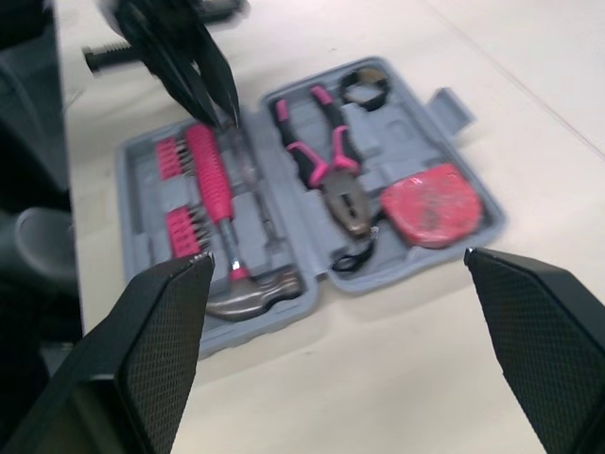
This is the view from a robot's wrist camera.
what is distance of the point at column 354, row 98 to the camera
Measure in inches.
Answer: 12.4 in
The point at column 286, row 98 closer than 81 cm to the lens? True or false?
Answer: True
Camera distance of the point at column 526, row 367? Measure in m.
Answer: 0.076 m
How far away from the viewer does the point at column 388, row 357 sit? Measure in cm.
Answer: 21.6 cm
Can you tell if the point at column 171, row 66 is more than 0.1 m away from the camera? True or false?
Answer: True
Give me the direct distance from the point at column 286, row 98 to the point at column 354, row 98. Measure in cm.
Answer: 6.0 cm
